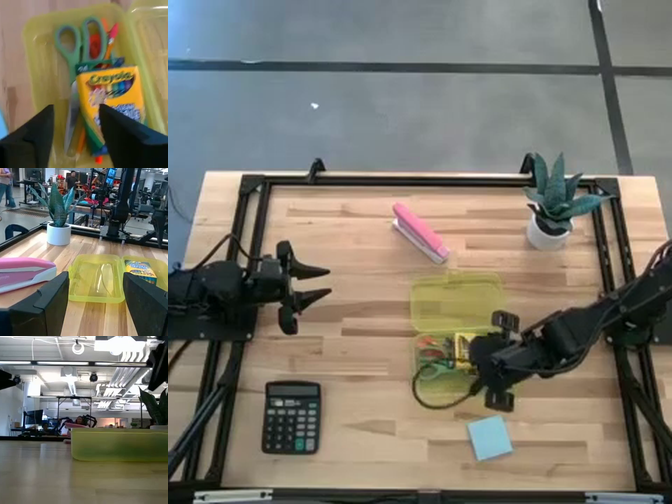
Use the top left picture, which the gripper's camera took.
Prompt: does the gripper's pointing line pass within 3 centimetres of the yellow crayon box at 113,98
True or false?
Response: False

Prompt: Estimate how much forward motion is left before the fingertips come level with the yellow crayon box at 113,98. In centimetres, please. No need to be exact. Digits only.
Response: 7

